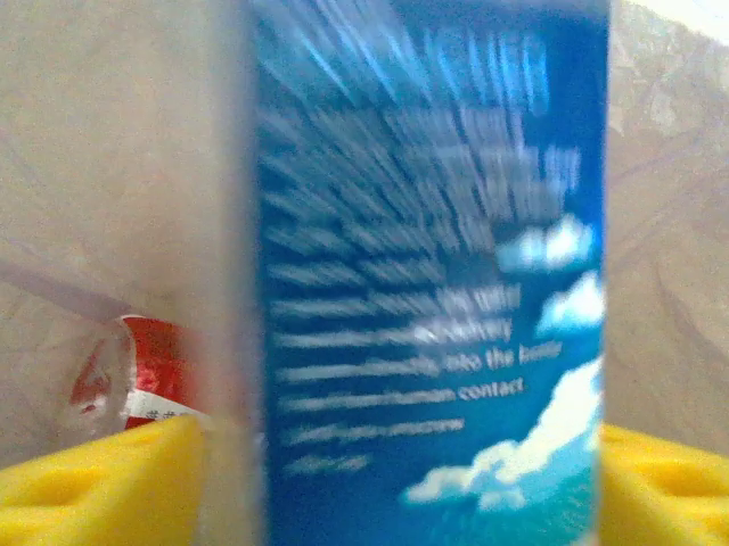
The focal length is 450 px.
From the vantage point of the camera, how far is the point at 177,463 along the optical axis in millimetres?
86

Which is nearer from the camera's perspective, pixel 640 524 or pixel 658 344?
pixel 640 524

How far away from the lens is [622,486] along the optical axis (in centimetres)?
6.8

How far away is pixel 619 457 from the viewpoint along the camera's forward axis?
71 millimetres

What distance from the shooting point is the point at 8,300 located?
16.0 cm

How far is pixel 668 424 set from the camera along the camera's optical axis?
0.339 meters

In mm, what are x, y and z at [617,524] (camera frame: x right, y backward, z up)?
(40, -70, -40)

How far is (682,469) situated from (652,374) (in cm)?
32.7

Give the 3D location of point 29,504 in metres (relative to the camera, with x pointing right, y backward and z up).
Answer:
(-0.050, -0.066, -0.034)

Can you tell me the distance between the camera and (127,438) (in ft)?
0.267

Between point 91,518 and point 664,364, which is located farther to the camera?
point 664,364

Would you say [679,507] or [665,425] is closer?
[679,507]

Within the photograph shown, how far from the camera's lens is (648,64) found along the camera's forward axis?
0.360m

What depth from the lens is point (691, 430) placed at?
34.3cm

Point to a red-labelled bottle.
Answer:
(142, 381)

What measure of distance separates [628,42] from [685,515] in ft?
1.346

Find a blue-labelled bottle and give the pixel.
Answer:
(433, 284)

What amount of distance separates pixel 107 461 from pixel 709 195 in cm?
45.3
